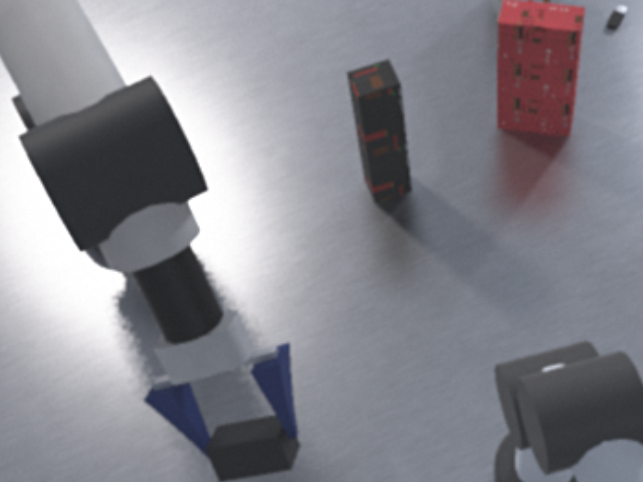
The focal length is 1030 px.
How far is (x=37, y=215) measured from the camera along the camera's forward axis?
1267mm

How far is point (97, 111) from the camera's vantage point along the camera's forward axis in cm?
72.6

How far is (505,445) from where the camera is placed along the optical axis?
98.0cm

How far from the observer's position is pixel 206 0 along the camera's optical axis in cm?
144.5

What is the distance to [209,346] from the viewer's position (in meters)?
0.782

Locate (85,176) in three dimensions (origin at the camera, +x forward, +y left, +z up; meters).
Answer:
(0.708, 0.159, 0.043)

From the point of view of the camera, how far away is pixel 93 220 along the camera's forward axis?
721 mm

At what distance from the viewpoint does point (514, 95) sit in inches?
46.90

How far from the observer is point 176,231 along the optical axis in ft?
2.457

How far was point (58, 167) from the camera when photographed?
0.707 metres

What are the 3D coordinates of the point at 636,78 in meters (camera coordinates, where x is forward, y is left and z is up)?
(1.264, -0.392, 0.202)
